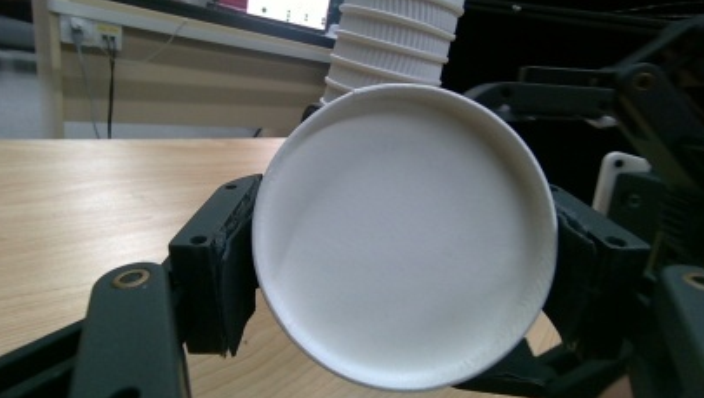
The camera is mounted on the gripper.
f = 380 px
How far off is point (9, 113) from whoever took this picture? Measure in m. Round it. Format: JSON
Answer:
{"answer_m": 1.97}
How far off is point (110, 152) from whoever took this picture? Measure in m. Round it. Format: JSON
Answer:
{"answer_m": 0.40}
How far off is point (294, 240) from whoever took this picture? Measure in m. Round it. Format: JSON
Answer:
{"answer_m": 0.08}
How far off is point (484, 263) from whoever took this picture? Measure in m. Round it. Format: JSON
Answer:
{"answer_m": 0.08}
